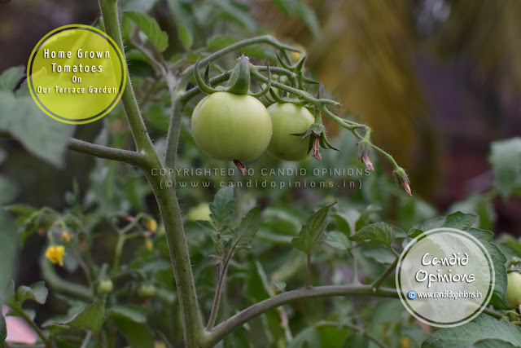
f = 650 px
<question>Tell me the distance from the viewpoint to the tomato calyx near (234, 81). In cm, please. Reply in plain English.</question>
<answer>The depth of the tomato calyx near (234, 81) is 36.1 centimetres.</answer>
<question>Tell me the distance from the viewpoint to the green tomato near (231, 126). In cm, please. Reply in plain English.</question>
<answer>The depth of the green tomato near (231, 126) is 35.5 centimetres.</answer>
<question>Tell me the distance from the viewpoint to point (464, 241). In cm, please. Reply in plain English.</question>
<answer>The depth of point (464, 241) is 38.2 centimetres.</answer>
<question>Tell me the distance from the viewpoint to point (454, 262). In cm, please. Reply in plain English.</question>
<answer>The depth of point (454, 262) is 38.5 centimetres.</answer>
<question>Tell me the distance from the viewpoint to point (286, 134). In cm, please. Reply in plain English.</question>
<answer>The depth of point (286, 134) is 38.3 centimetres.</answer>
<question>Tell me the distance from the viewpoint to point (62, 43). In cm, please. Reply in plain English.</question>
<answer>The depth of point (62, 43) is 40.2 centimetres.</answer>
